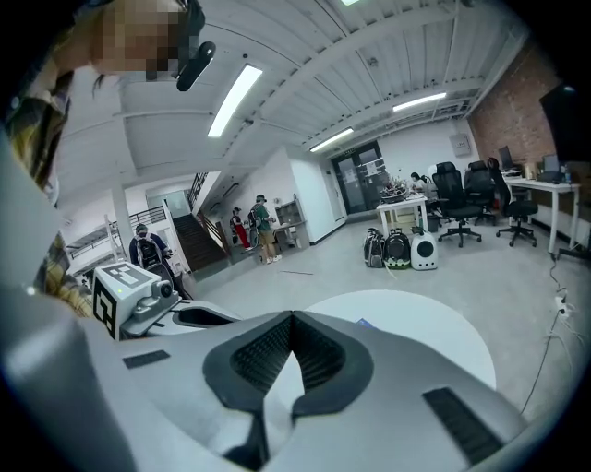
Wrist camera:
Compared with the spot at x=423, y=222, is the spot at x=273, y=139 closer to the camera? No
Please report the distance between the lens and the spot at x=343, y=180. 4.83 metres
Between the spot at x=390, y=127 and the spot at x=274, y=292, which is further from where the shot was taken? The spot at x=390, y=127
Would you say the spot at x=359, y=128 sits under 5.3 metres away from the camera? Yes
